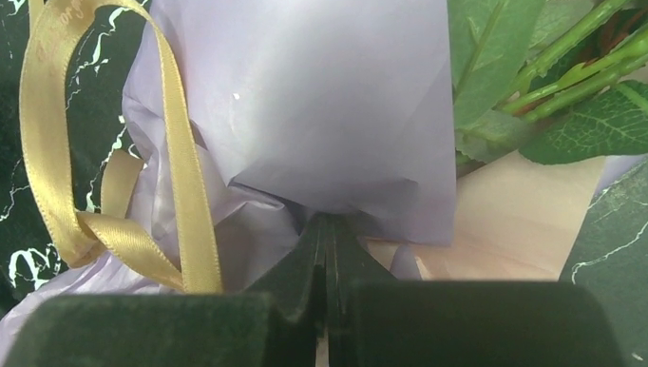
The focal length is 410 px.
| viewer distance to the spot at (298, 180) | 11.0 centimetres. |
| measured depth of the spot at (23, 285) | 24.1 centimetres. |
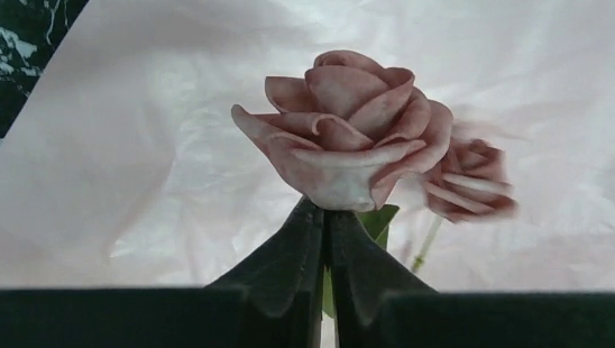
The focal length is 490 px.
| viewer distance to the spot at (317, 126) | 11.0 centimetres. |
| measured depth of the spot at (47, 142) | 17.9 centimetres. |
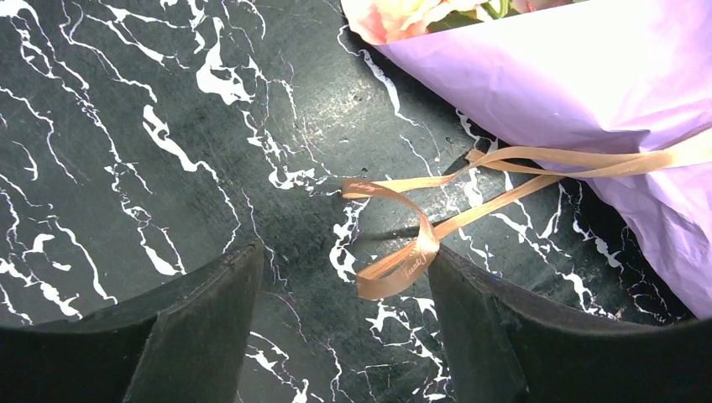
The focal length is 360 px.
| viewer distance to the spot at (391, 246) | 26.2 centimetres. |
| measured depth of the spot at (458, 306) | 11.0 centimetres. |
